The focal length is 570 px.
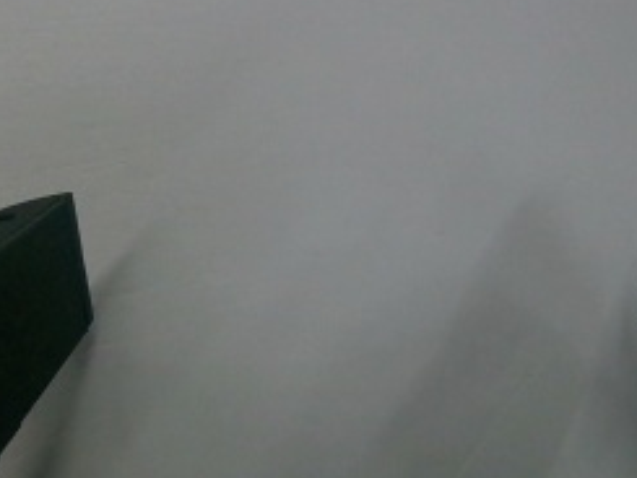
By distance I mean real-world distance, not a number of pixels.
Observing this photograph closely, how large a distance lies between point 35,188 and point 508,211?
0.319 ft

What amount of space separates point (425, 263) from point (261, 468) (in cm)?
4.9

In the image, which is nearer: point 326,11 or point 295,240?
point 295,240

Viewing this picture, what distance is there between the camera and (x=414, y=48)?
13.6 cm

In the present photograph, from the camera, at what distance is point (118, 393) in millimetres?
97

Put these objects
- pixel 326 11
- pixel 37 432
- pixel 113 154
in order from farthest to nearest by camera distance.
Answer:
pixel 326 11 > pixel 113 154 > pixel 37 432

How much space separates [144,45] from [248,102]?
2.9 centimetres

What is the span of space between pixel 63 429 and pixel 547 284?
0.305 feet

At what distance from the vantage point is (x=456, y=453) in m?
0.098

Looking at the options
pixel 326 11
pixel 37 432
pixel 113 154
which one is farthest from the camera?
pixel 326 11

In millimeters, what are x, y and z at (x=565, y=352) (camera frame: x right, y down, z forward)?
(47, 22, 107)

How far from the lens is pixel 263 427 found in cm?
9.7

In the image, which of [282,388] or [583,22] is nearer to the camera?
[282,388]

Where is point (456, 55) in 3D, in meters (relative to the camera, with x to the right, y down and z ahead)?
(0.034, -0.045, 0.136)

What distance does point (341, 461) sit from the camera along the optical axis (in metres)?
0.095

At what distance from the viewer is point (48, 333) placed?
0.257 ft

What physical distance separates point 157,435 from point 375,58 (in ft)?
0.310

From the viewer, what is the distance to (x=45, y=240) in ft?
0.255

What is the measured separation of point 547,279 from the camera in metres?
0.114

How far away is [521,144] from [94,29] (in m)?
0.102

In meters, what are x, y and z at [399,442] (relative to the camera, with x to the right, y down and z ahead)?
(0.014, 0.035, 0.097)

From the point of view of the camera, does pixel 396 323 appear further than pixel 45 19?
No

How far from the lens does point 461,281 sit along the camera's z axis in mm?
112
